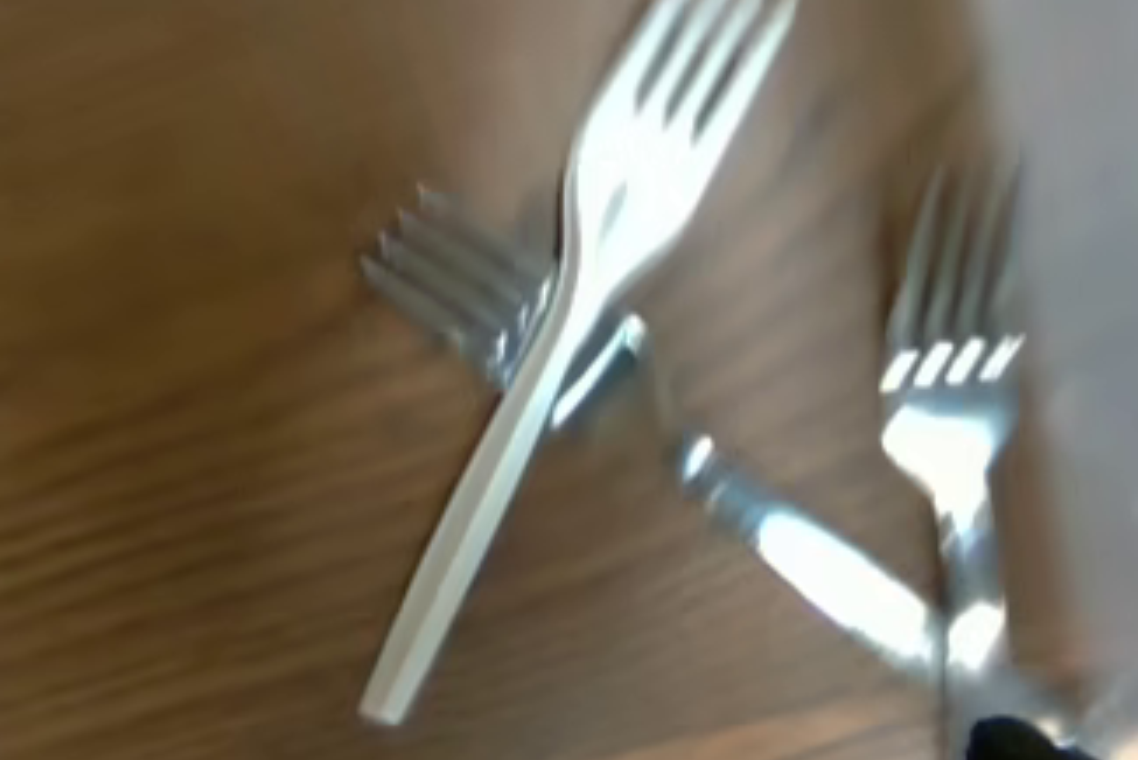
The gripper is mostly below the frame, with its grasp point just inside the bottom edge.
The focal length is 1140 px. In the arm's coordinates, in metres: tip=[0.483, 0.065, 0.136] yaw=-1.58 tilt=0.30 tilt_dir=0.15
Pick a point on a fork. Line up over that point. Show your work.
Fork: at (688, 71)
Where the gripper would land: (493, 402)
Error right in the picture ~ 0.037 m
Error up in the picture ~ 0.066 m
Picture right, in the arm's axes = (cos(yaw), sin(yaw)) = (cos(-1.58), sin(-1.58)) = (-0.009, -1.000)
Picture up, in the arm's axes = (-sin(yaw), cos(yaw)) = (1.000, -0.009)
Move = error right * picture right + error up * picture up = 0.037 * (-0.009, -1.000) + 0.066 * (1.000, -0.009) = (0.066, -0.038) m
Goal = tip + move = (0.483, 0.065) + (0.066, -0.038) = (0.549, 0.027) m
Length of the move = sqrt(0.066**2 + (-0.038)**2) = 0.076 m
Lined up before the move (within 0.02 m)? 0.076 >= 0.02, so no
